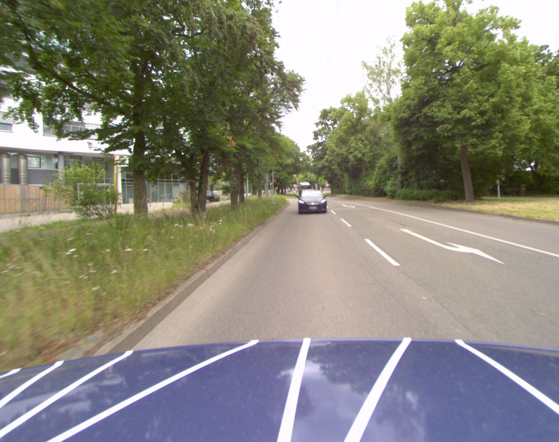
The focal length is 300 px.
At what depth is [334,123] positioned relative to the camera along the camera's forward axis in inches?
2005

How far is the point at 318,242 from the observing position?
9.47m

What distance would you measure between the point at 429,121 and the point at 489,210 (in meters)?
5.84

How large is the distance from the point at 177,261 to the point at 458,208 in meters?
16.5

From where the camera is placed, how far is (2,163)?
32.6 m

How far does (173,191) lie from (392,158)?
3604 centimetres

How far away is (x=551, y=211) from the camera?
41.6ft

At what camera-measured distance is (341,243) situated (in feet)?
30.1

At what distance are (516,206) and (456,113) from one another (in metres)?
5.97

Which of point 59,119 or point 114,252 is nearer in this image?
point 114,252

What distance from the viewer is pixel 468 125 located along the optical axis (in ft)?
47.0

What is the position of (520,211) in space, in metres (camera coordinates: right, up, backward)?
(11.88, 0.45, -13.47)

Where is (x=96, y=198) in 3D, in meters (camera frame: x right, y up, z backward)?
(-9.32, 1.23, -16.30)

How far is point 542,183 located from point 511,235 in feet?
80.6

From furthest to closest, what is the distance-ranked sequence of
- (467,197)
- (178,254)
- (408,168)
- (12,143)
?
(12,143) > (408,168) > (467,197) > (178,254)

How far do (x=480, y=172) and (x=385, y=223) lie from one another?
10696 millimetres

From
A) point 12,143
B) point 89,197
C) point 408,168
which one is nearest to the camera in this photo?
point 89,197

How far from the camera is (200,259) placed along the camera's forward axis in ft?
20.8

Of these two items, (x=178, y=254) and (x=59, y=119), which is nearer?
(x=178, y=254)

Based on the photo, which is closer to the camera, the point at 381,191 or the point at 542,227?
the point at 542,227

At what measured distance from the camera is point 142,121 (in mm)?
8982

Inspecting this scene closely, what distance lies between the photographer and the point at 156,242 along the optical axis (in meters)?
7.07

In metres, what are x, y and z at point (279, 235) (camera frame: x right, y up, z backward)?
(0.08, -0.51, -11.02)
